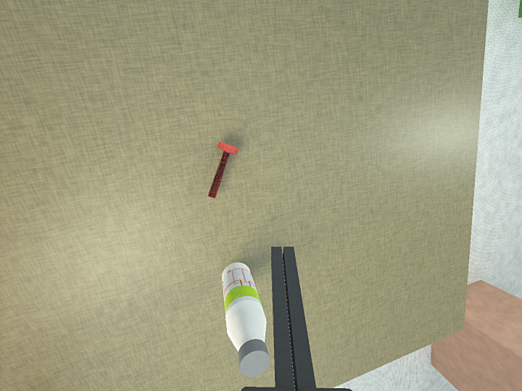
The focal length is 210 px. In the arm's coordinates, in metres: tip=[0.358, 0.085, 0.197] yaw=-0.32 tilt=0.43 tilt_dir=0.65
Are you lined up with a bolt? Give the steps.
Bolt: pixel (220, 169)
Where the gripper would land: (237, 190)
Error right in the image ~ -0.025 m
Error up in the image ~ 0.033 m
Image right, in the arm's axes = (cos(yaw), sin(yaw)) = (cos(-0.32), sin(-0.32)) = (0.949, -0.315)
Image up, in the arm's axes = (-sin(yaw), cos(yaw)) = (0.315, 0.949)
Move = error right * image right + error up * image up = -0.025 * (0.949, -0.315) + 0.033 * (0.315, 0.949) = (-0.013, 0.039) m
Goal = tip + move = (0.358, 0.085) + (-0.013, 0.039) = (0.345, 0.124) m
Length of the move = sqrt((-0.013)**2 + 0.039**2) = 0.041 m
Lined up (within 0.02 m)? 0.041 >= 0.02, so no
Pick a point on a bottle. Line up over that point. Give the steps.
Bottle: pixel (245, 319)
Where the gripper would land: (237, 190)
Error right in the image ~ -0.010 m (measured parallel to the ground, though from here the point appears right of the landing spot)
Error up in the image ~ -0.123 m
Image right, in the arm's axes = (cos(yaw), sin(yaw)) = (cos(-0.32), sin(-0.32)) = (0.949, -0.315)
Image up, in the arm's axes = (-sin(yaw), cos(yaw)) = (0.315, 0.949)
Move = error right * image right + error up * image up = -0.010 * (0.949, -0.315) + (-0.123) * (0.315, 0.949) = (-0.048, -0.114) m
Goal = tip + move = (0.358, 0.085) + (-0.048, -0.114) = (0.310, -0.029) m
Length of the move = sqrt((-0.048)**2 + (-0.114)**2) = 0.124 m
Lined up already (within 0.02 m)? 0.124 >= 0.02, so no
